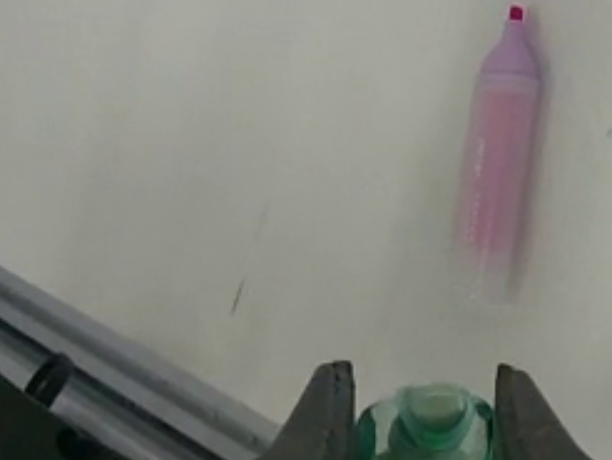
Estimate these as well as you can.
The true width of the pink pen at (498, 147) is 2.4 centimetres.
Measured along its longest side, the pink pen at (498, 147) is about 10.4 centimetres.
